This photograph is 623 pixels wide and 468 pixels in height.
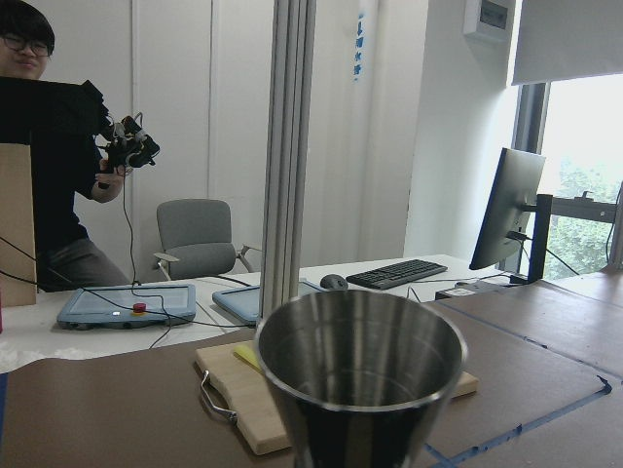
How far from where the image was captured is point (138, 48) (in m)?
2.328

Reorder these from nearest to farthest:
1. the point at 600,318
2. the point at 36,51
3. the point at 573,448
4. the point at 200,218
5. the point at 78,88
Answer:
the point at 573,448, the point at 600,318, the point at 78,88, the point at 36,51, the point at 200,218

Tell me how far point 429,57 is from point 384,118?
41.6 centimetres

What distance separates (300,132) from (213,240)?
188.7 centimetres

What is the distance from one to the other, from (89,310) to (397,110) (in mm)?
2088

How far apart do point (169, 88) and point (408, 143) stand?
1.353 metres

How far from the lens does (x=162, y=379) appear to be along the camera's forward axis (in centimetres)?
60.6

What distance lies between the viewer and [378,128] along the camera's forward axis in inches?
108.12

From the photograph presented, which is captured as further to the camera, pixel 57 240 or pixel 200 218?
pixel 200 218

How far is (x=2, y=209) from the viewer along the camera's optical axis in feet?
3.498

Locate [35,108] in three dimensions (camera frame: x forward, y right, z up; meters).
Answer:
(1.061, -0.651, 0.300)

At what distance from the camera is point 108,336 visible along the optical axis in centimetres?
96.6

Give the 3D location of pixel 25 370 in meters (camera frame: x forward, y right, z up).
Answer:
(0.605, -0.384, -0.180)

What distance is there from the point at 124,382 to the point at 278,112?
44.6cm

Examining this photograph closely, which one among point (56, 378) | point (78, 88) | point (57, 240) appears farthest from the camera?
point (57, 240)

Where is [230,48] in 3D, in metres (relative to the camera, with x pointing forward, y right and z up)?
(2.584, -0.467, 1.074)

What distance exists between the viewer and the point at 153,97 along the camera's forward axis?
240.9cm

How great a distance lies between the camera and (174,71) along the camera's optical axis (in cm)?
244.3

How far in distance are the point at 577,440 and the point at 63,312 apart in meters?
1.000

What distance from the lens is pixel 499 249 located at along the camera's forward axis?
1.295 meters

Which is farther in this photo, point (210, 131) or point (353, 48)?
point (353, 48)

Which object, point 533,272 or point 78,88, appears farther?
point 533,272

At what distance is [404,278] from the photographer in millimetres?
1512
